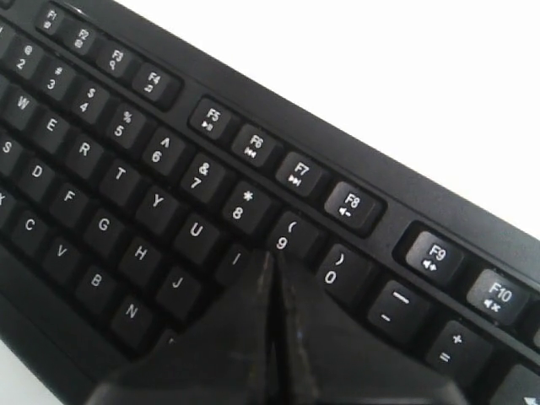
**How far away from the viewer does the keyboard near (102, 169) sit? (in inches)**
Roughly 6.3 in.

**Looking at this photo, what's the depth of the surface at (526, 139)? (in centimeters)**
Roughly 14.8 cm.

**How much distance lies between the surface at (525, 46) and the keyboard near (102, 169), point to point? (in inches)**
Roughly 6.4 in.

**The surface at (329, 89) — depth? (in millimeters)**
Roughly 164 mm.

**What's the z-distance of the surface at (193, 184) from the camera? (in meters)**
Roughly 0.148 m.

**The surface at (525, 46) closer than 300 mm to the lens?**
Yes.

